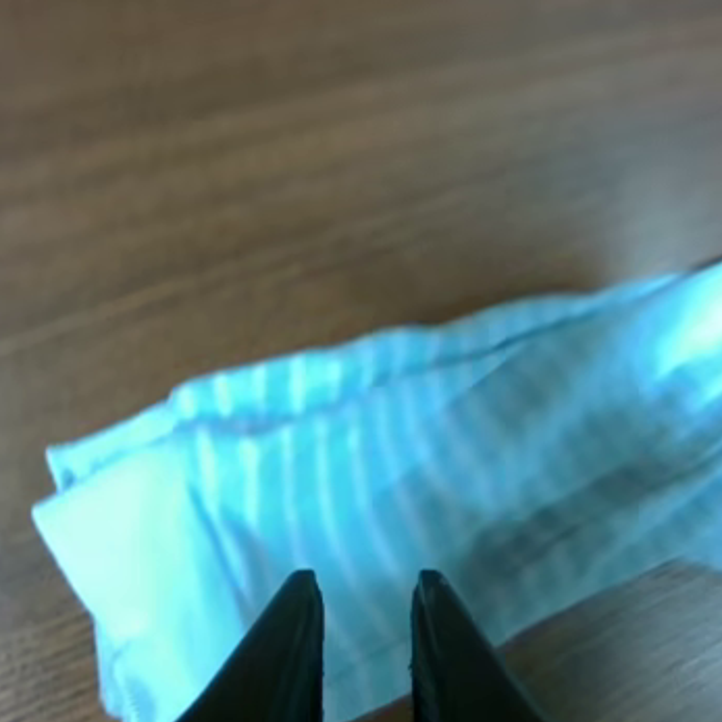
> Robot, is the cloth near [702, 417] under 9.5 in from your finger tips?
Yep.
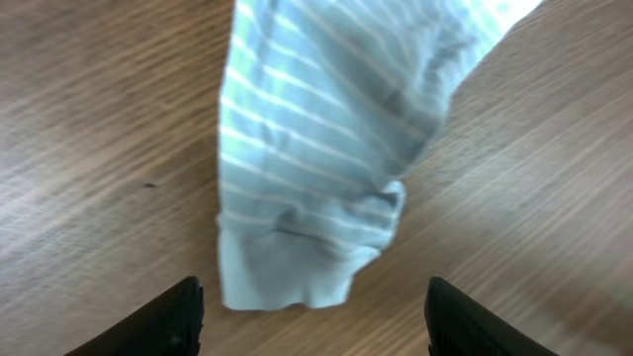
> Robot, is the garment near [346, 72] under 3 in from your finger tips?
Nope.
